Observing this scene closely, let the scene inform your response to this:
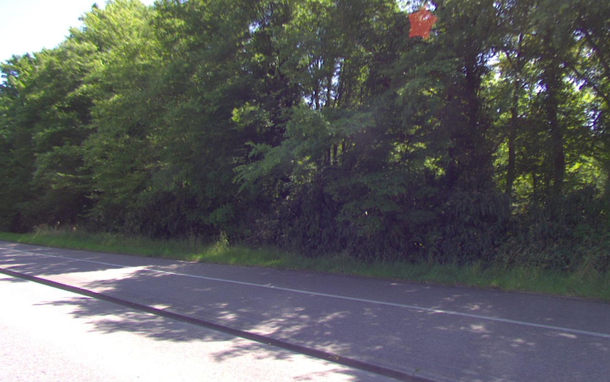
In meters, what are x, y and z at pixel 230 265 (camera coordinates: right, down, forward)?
(-2.30, 2.23, 13.87)

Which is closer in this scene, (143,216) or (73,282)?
(73,282)

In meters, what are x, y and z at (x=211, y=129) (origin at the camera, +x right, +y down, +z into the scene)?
(-3.38, -2.15, 16.63)

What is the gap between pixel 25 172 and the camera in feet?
124

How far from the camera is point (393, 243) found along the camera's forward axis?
12680 mm

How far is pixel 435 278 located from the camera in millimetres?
9404

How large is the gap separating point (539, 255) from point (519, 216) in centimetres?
181

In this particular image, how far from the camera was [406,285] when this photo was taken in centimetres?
930

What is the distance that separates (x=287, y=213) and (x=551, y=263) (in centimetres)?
947

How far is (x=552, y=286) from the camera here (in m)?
7.86

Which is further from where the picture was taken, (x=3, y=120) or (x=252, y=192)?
(x=3, y=120)

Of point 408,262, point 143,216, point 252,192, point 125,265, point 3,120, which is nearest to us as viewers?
point 408,262

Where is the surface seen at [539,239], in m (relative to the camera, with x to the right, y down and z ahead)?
(5.71, 1.15, 10.59)

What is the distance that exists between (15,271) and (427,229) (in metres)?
12.8

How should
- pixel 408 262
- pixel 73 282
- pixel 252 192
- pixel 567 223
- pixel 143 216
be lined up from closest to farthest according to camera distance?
1. pixel 567 223
2. pixel 73 282
3. pixel 408 262
4. pixel 252 192
5. pixel 143 216

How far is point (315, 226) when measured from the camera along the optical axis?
50.2 ft

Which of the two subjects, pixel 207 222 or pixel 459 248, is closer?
pixel 459 248

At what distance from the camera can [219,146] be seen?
17727 millimetres

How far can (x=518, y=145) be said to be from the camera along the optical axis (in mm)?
14575

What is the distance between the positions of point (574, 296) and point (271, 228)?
1156 cm

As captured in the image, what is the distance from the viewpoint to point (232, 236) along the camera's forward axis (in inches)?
757

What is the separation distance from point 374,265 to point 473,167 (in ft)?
16.8

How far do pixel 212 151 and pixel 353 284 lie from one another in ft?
34.3
